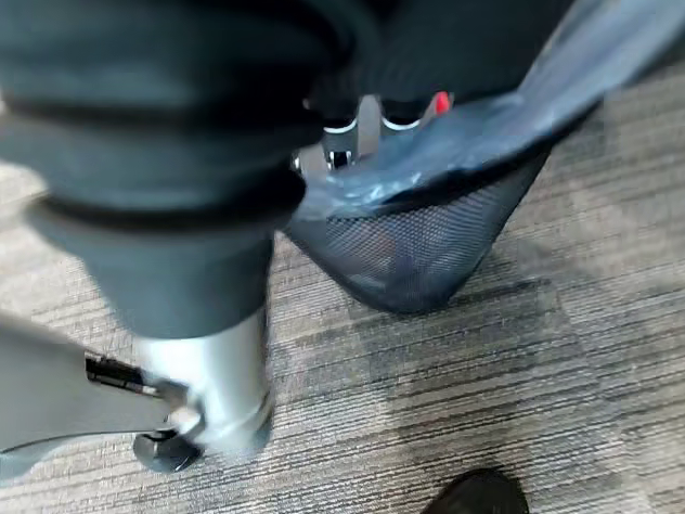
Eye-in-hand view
I want to know how far point 162,217 is from the camera. Use cm. Leave out the unit.
Answer: 9.4
Which one is closer up, point 242,381 or point 53,228?
Answer: point 53,228
What depth would a depth sensor at the camera report for point 231,445? Use cm. Leave out the unit.
Answer: 18.6
Estimate depth: point 150,325. Use cm. Leave out the unit.
Answer: 12.5
Depth to point 356,63, please. Use cm. Leave out the unit.
Answer: 9.6
Tell me the distance from the viewpoint to point 202,106. Use cm. Leave out the unit.
Answer: 7.9
